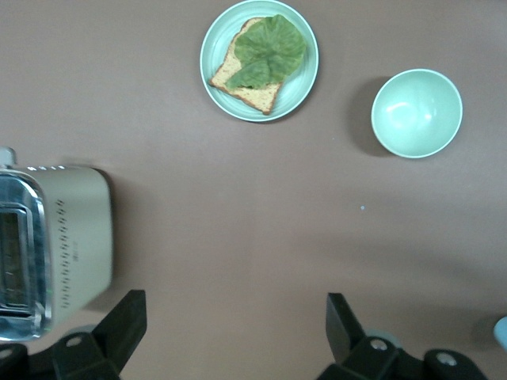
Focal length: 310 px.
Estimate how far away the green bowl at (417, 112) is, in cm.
48.3
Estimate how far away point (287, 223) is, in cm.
56.0
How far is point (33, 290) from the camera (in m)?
0.433
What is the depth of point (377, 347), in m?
0.105
